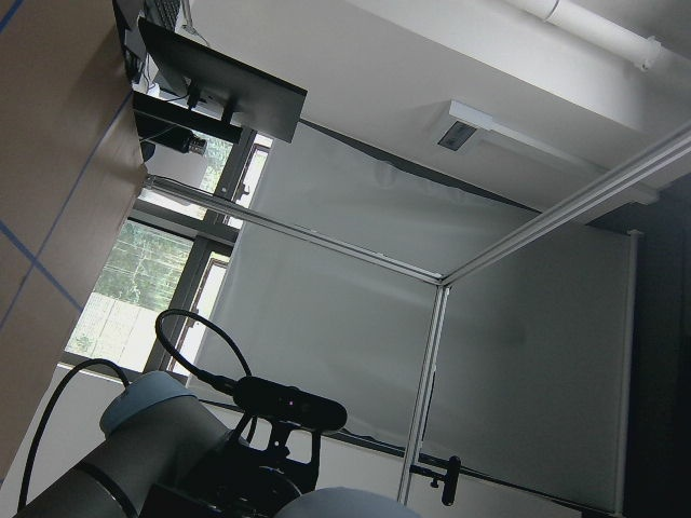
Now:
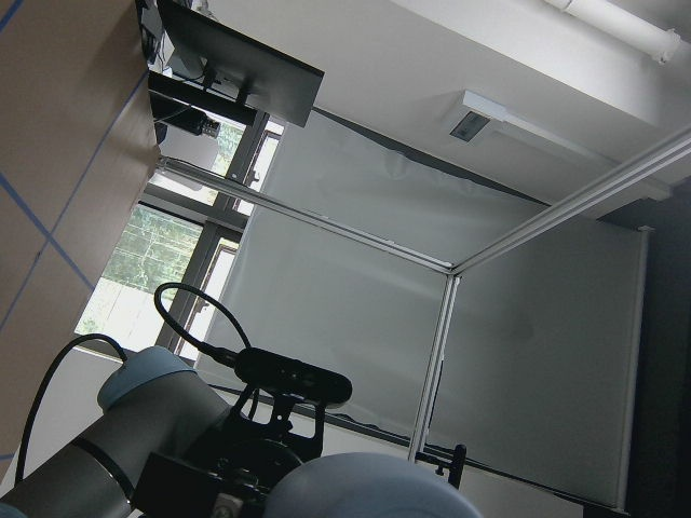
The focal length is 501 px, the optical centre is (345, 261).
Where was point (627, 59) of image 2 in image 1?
[610, 67]
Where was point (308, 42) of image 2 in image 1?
[294, 56]
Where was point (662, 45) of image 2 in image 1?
[643, 53]
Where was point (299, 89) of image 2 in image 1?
[283, 106]
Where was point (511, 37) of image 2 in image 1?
[495, 47]
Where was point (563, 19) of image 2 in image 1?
[545, 29]
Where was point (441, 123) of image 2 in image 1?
[428, 133]
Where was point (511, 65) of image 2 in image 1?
[496, 75]
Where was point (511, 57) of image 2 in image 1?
[495, 68]
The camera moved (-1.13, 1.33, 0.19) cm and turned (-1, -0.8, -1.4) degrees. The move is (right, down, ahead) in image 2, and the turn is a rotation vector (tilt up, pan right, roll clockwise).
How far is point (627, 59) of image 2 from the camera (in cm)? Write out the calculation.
Same point in image 1: (610, 67)
Lens distortion: small
With the camera's turn undone = (610, 67) rotated by (1, 0.8, 1.4) degrees = (626, 62)
Shift in y = 62 − 59 = 3 px, too small to triangulate
Depth by eye ≈ 260.5 cm
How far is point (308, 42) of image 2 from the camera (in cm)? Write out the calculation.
Same point in image 1: (294, 56)
Lens distortion: small
With the camera's turn undone = (294, 56) rotated by (1, 0.8, 1.4) degrees = (306, 45)
Shift in y = 45 − 42 = 3 px, too small to triangulate
Depth by eye ≈ 263.6 cm
